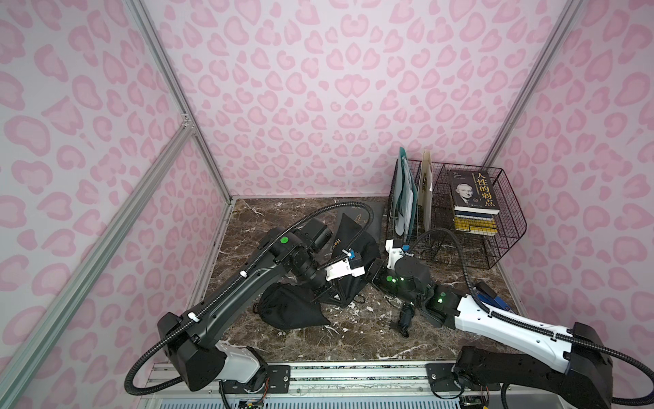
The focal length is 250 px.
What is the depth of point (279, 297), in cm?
83.6
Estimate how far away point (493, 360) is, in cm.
59.9
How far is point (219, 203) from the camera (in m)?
1.23
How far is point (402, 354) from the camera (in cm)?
79.8
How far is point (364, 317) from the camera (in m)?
0.87
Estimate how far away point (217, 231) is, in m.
1.17
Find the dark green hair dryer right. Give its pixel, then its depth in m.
(407, 311), 0.848 m
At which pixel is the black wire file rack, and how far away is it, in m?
(454, 205), 0.893 m
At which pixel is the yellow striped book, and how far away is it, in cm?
(481, 223), 97.5 cm
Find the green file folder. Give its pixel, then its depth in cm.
(407, 214), 92.0 cm
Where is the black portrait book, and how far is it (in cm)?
(472, 190), 94.1 cm
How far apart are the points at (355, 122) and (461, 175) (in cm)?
46.2
